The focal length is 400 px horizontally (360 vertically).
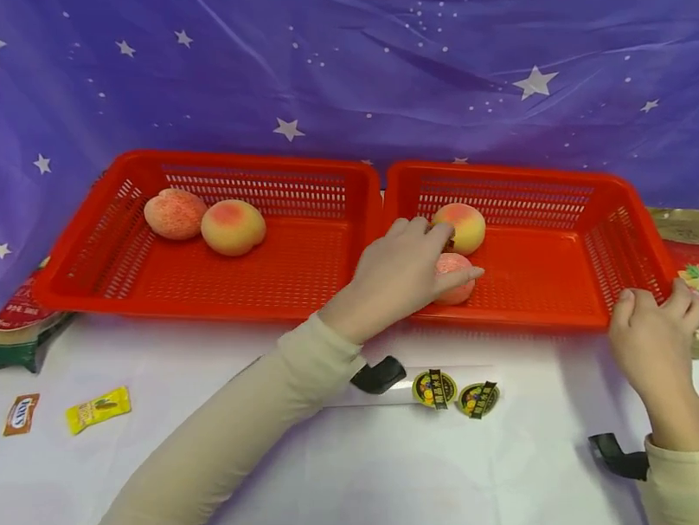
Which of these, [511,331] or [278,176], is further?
[278,176]

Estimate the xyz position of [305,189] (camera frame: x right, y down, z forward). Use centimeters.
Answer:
(-6.3, -11.9, 59.8)

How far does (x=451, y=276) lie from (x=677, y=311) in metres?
0.237

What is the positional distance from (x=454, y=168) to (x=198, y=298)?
0.404m

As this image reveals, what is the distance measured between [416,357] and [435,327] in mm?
55

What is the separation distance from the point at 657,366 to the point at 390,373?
244 millimetres

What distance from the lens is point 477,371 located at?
473mm

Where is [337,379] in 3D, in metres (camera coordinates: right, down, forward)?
(-0.009, 0.098, 0.297)

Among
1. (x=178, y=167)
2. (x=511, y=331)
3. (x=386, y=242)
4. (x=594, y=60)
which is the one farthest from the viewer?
(x=178, y=167)

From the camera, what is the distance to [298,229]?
612 millimetres

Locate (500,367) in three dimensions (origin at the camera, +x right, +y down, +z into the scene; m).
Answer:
(0.189, 0.146, 0.474)

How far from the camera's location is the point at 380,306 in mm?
311

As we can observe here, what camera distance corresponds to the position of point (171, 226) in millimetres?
555

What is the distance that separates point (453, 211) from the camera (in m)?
0.546

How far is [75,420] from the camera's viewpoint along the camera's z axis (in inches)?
17.32

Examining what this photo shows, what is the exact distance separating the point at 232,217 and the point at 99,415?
0.285 m

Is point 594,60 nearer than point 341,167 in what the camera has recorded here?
Yes

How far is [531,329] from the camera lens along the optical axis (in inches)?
20.13

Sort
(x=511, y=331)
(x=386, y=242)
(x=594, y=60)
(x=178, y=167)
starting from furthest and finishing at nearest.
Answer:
(x=178, y=167), (x=511, y=331), (x=594, y=60), (x=386, y=242)

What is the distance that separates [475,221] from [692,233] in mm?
337

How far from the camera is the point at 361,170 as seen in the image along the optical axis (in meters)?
0.542

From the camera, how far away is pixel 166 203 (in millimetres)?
545

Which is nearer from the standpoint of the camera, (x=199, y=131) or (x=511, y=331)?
(x=511, y=331)
